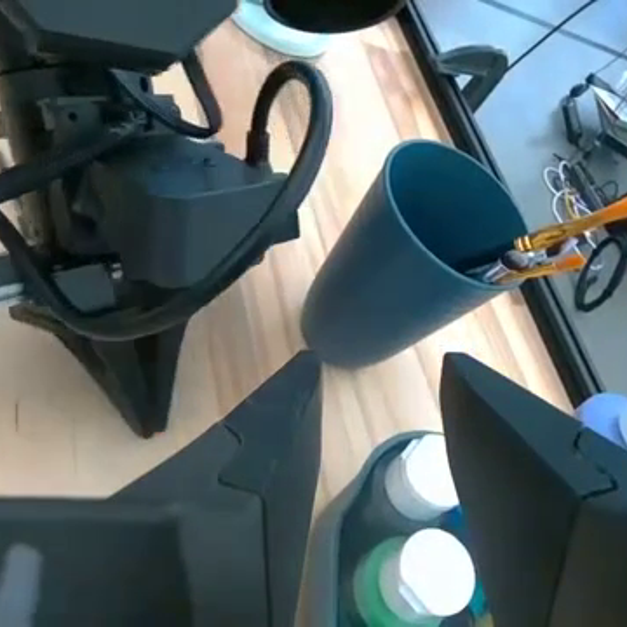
**Question:** What's the actual width across the dark grey cup? A rough figure will do. Write numbers in words.
**Answer:** Seventy-four millimetres

**Question:** What is the longest dimension of the dark grey cup? A rough figure will do. Write numbers in words.
**Answer:** One hundred twenty-three millimetres

